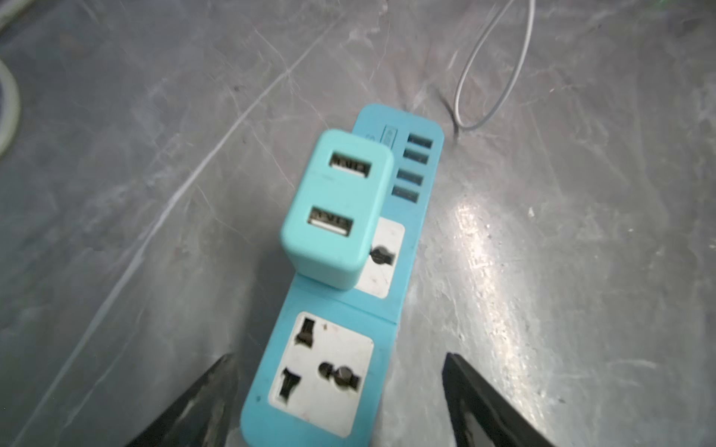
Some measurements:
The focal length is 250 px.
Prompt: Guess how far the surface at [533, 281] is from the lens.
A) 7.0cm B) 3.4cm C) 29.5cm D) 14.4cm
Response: D

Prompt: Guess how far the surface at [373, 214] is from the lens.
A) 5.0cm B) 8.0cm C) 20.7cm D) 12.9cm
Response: B

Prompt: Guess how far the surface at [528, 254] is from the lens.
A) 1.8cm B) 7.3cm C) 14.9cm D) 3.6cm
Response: C

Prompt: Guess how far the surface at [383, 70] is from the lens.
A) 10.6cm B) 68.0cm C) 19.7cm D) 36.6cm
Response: C

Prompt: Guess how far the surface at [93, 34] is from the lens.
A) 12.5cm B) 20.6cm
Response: B

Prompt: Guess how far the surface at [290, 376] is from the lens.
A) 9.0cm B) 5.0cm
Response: A

